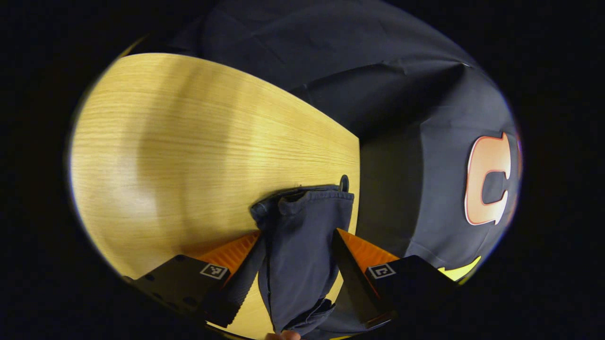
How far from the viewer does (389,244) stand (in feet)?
1.12

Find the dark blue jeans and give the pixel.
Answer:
(302, 236)

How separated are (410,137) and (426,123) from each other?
0.07 metres

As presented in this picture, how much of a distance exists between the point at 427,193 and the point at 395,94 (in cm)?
36.2

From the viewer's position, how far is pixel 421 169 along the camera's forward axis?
300mm

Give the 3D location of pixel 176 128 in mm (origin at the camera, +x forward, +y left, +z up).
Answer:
(71, 85, 34)

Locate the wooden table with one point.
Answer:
(189, 156)

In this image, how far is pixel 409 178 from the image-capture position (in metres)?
0.33

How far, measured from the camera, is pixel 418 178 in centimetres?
30.6

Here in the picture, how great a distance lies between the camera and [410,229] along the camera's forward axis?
0.982 feet

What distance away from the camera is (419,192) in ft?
0.98

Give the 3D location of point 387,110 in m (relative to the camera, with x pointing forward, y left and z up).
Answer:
(0.397, -0.278, 0.230)

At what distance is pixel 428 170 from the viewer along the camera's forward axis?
0.28 meters

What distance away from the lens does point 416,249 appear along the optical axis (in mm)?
274
